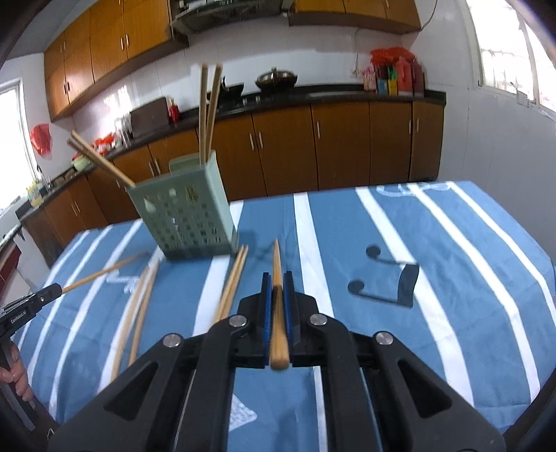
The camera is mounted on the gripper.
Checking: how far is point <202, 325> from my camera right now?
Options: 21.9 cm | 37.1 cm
21.9 cm
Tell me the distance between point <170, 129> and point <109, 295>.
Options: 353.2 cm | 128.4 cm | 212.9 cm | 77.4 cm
128.4 cm
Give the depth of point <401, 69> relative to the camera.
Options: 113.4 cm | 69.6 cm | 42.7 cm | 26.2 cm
113.4 cm
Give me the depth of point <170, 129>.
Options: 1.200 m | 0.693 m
1.200 m
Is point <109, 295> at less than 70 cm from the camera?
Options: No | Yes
Yes
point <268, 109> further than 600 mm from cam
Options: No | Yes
Yes
